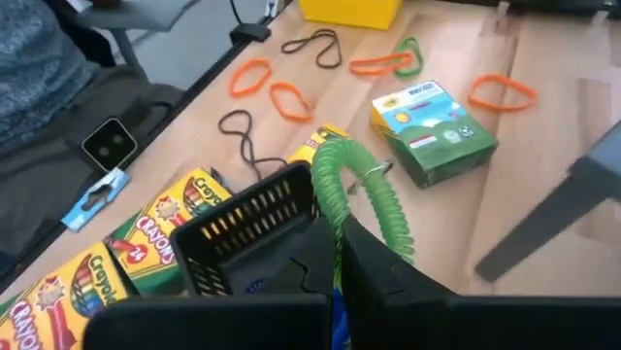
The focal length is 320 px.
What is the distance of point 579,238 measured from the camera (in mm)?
237

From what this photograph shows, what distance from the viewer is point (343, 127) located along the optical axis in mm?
332

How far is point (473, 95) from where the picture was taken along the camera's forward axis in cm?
33.9

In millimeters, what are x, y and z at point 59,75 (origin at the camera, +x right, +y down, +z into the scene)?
(-492, -201, 617)

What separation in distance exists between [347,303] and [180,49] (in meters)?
1.875

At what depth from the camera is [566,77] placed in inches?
13.41

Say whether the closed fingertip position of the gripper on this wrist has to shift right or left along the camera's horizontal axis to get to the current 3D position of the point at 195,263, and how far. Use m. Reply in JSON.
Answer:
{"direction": "left", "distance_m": 0.089}

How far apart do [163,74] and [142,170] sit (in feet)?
4.695

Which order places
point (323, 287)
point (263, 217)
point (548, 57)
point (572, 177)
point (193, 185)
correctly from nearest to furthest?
point (323, 287) < point (572, 177) < point (263, 217) < point (193, 185) < point (548, 57)

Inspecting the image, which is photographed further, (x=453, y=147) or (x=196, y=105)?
(x=196, y=105)

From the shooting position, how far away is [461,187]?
0.274 meters

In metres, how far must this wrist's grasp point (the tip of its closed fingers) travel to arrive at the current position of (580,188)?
0.108

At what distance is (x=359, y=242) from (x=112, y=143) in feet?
1.023

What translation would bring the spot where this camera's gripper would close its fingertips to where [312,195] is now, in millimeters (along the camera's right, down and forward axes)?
(-7, -4, 142)

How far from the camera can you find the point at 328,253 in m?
0.078

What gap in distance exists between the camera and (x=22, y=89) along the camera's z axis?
0.566 meters

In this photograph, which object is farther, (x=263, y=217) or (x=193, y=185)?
(x=193, y=185)

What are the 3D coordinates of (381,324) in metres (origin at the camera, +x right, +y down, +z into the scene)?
(0.014, 0.028, 0.061)

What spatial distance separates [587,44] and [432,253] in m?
0.344

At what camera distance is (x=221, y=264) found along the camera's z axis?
251mm

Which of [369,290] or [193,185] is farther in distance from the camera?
[193,185]

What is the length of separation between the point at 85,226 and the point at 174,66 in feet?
4.896

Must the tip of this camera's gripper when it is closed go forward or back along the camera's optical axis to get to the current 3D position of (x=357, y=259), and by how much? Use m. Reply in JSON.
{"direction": "back", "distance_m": 0.033}

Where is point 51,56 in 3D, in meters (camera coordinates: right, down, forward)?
(-0.491, -0.230, 0.597)

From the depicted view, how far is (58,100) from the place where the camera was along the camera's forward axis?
24.65 inches

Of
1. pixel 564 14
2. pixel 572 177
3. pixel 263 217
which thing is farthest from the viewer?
pixel 564 14

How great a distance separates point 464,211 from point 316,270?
0.231m
